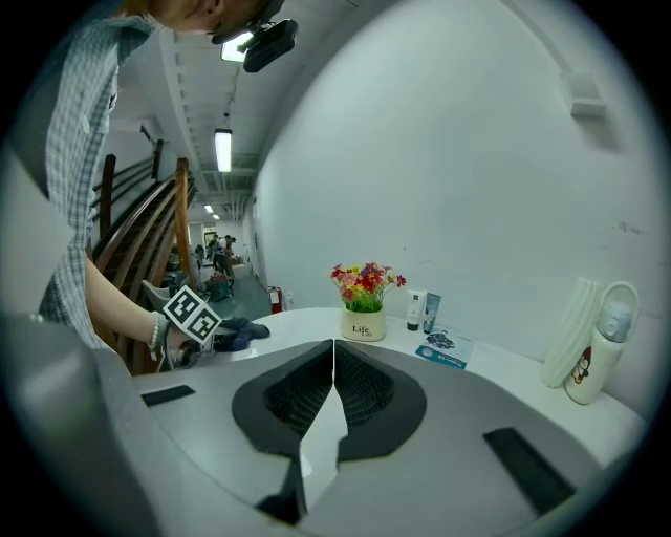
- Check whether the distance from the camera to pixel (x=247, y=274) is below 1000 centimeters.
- yes
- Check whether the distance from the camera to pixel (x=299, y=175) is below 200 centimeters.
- yes
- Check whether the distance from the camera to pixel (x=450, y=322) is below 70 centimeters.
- yes
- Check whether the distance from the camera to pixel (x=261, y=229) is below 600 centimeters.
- yes
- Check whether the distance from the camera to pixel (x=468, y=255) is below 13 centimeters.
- no
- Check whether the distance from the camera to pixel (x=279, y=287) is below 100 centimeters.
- no
